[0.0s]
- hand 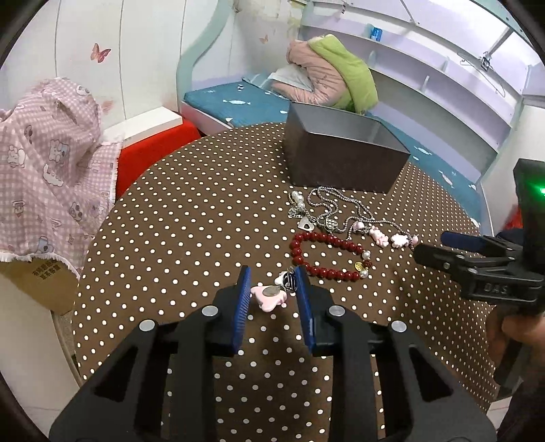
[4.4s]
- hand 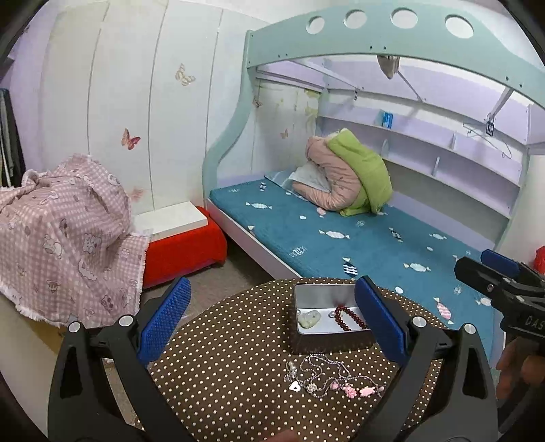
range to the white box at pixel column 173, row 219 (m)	1.171
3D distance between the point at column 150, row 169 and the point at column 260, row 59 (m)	0.998
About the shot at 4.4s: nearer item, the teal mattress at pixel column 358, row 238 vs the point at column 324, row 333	point at column 324, row 333
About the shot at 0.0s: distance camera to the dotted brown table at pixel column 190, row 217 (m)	0.183
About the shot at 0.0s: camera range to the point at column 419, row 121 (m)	1.179
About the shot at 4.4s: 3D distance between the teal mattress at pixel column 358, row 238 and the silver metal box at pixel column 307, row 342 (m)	0.962
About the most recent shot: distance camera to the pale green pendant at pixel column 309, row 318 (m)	0.323
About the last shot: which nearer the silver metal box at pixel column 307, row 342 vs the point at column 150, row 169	silver metal box at pixel column 307, row 342
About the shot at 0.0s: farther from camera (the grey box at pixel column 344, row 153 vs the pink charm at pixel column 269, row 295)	grey box
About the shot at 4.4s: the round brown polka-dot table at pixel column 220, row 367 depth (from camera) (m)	0.237
